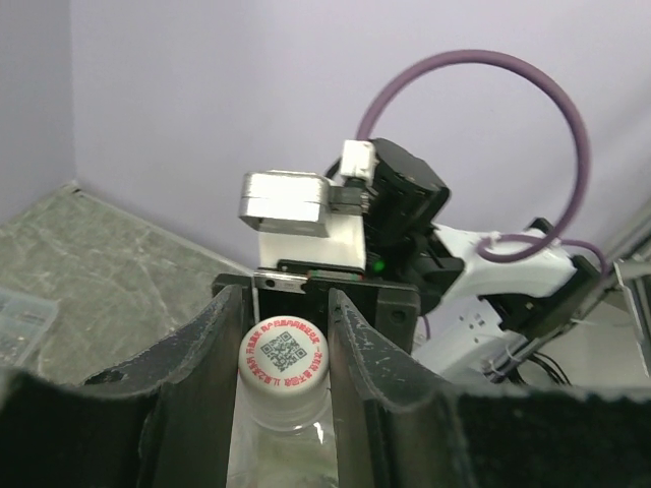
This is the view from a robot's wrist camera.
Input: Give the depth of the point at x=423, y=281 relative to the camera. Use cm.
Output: approx. 35.1 cm
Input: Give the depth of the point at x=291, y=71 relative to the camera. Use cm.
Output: approx. 71.7 cm
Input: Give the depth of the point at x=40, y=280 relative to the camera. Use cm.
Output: approx. 73.9 cm
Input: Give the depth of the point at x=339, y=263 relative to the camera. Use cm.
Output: approx. 24.5 cm
